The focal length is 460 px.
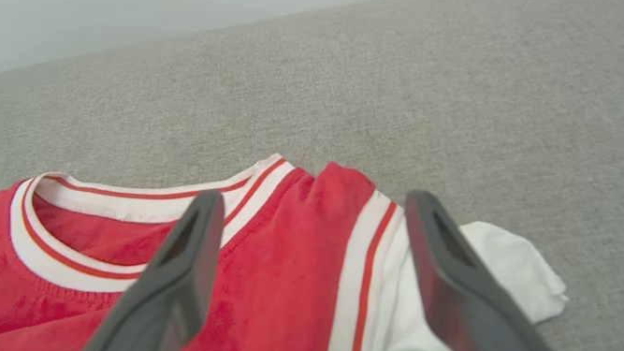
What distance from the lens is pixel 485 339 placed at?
71 millimetres

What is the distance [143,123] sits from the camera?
1.022 ft

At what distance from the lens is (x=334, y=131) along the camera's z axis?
27.5cm

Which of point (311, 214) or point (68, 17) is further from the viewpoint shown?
point (68, 17)

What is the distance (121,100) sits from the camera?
33.9 cm

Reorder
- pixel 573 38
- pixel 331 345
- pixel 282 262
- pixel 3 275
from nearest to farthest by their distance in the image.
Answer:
pixel 331 345, pixel 282 262, pixel 3 275, pixel 573 38

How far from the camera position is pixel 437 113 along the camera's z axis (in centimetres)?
27.4

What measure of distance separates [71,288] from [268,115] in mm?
151

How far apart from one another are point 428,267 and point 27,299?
0.198 m

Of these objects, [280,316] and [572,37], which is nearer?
[280,316]

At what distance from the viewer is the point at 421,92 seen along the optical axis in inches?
11.43

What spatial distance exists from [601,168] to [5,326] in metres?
0.296

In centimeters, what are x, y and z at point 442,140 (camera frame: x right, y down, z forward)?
(7.3, -2.0, 25.7)

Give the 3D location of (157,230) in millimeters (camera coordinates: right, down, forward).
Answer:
(-77, 27, 228)

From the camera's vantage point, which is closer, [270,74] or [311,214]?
[311,214]

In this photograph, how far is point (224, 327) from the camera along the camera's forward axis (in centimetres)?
17.6

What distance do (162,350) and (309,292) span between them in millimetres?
107

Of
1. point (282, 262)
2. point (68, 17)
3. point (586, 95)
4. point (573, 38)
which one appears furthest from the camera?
point (68, 17)

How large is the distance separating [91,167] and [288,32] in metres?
0.197

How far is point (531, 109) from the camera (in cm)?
26.7

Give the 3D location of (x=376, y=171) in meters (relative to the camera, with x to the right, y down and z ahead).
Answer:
(0.035, -0.002, 0.247)

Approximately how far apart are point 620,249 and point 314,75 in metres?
0.209

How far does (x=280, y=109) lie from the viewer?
0.977 feet
